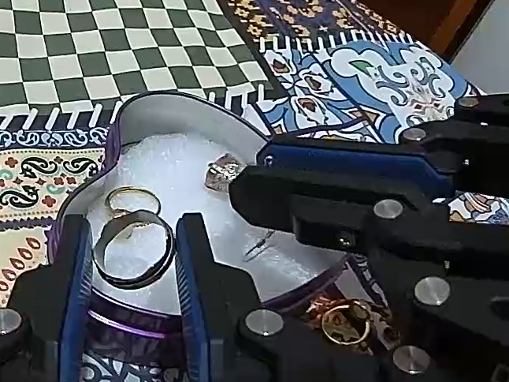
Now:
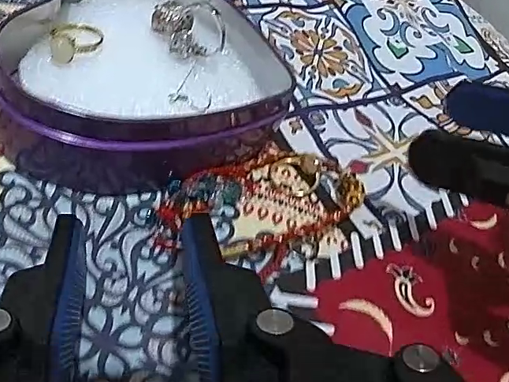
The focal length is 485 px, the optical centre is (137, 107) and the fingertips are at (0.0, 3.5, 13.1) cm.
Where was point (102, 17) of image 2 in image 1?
[155, 174]
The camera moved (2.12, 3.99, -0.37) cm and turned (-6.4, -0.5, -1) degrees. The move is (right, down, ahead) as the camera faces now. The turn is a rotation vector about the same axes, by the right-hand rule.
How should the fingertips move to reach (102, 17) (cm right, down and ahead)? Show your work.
In image 1: (155, 174)
Lens distortion: small
Corrected for the turn = (155, 174) rotated by (6.4, 0.5, 1) degrees = (158, 120)
Shift in y = 120 - 17 = 103 px
Pixels from centre = 120 - 107 = 13 px
Depth = (focal length · move down - pixels from centre · move ahead) / shift = (485 · 3.99 - 13 · (-0.37)) / 103 = (1935.15 - (-4.81)) / 103 = 1939.96 / 103 = 18.8 cm
Right of the camera = (x - centre x) · depth / focal length = (102 - 137) · 18.8 / 485 = -1.4 cm
Down from the camera = (y - centre y) · depth / focal length = (17 - 107) · 18.8 / 485 = -3.5 cm
From the fingertips = (right, down, depth) - fingertips = (-1.4, -3.5, 18.8) - (0.0, 3.5, 13.1) = (-1.4, -7.0, 5.7) cm
Would closing now pinch that exact spot? no
